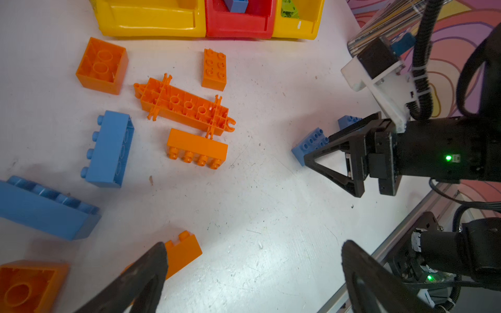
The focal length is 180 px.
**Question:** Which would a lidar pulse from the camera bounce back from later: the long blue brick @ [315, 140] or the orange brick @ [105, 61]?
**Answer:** the long blue brick

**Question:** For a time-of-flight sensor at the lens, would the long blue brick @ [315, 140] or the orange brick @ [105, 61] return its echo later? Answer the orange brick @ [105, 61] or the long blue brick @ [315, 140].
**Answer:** the long blue brick

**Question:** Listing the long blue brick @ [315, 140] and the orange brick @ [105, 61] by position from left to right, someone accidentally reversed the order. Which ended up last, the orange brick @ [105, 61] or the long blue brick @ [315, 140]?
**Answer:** the orange brick

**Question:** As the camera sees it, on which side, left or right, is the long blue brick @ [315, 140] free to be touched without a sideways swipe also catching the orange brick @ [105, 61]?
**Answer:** right

